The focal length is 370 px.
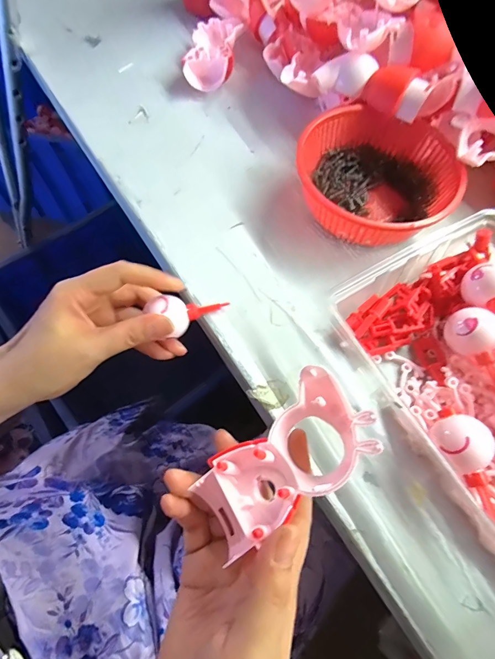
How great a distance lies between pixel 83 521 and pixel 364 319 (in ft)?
1.016

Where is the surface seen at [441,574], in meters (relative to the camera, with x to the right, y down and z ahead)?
(0.118, 0.149, 0.225)

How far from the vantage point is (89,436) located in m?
0.456

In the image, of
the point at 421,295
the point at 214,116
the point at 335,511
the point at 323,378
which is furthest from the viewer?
the point at 214,116

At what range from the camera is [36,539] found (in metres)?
0.305

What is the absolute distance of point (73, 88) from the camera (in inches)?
16.02

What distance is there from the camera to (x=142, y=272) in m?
0.264

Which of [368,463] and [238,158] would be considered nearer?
[368,463]

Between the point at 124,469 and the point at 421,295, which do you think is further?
the point at 124,469

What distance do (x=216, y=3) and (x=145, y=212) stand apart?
0.290m

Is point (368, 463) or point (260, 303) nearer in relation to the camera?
point (368, 463)

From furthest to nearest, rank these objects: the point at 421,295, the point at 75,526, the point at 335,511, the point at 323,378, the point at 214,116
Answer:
the point at 214,116 → the point at 75,526 → the point at 421,295 → the point at 335,511 → the point at 323,378

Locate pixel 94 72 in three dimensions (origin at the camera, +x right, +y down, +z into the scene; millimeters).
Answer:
(-170, -286, 412)

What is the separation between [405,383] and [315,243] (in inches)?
5.57

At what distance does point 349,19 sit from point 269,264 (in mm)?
261

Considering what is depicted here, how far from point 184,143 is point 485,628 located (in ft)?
1.432

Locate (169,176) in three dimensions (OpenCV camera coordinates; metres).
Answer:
(-0.073, -0.143, 0.347)

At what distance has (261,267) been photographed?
0.313 m

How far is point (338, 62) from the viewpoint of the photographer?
1.098ft

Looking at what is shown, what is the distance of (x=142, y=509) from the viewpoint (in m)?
0.380

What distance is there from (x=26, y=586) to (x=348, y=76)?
1.629 ft

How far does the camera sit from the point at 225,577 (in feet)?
0.675

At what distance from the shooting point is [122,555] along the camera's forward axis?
332mm
